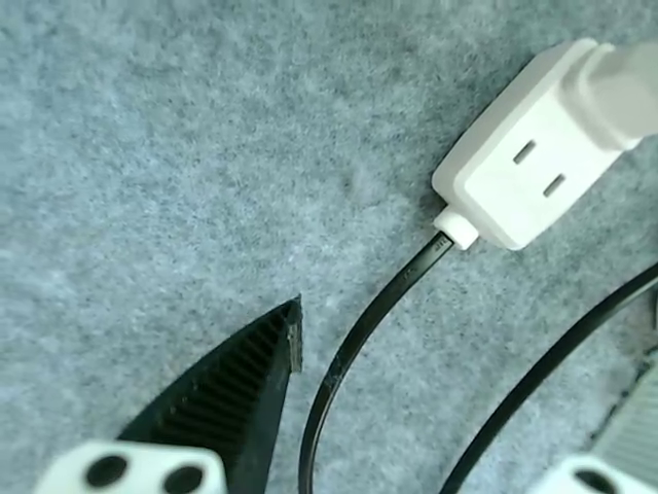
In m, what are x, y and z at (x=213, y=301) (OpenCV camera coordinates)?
(-0.032, 0.015, 0.129)

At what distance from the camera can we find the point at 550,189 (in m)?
0.115

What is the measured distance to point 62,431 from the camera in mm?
131

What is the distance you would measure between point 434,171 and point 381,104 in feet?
0.078

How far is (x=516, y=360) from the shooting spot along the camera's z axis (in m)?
0.147

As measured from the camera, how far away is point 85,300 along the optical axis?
0.125m

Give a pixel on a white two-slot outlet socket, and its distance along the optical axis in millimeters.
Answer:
[514, 175], 113 millimeters

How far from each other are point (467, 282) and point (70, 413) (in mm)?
120

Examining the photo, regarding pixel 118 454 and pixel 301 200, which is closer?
pixel 118 454

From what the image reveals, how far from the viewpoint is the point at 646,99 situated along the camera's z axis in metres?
0.095

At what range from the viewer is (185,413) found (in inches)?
3.33

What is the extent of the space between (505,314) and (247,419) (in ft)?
0.295

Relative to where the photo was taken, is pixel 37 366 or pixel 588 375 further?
pixel 588 375

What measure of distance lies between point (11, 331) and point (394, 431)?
113 millimetres

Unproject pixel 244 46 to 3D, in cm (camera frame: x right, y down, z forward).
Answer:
(-2.1, -5.0, 11.7)

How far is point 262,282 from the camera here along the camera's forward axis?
13.0 cm

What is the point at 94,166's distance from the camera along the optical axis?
4.64 inches

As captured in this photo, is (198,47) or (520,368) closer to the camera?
(198,47)
